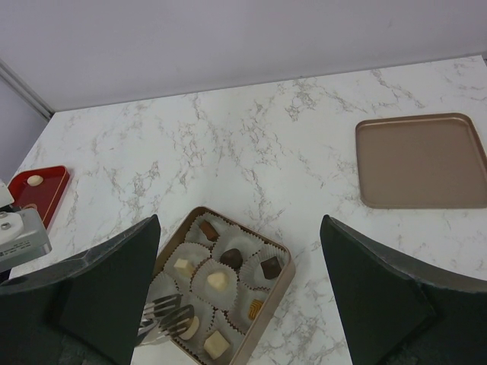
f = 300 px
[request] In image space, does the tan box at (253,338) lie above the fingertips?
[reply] No.
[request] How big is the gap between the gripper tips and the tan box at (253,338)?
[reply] Around 29.2 cm, I'd say.
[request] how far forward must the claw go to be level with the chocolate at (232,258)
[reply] The chocolate at (232,258): 12.9 cm.
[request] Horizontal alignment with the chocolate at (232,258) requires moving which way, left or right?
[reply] Left!
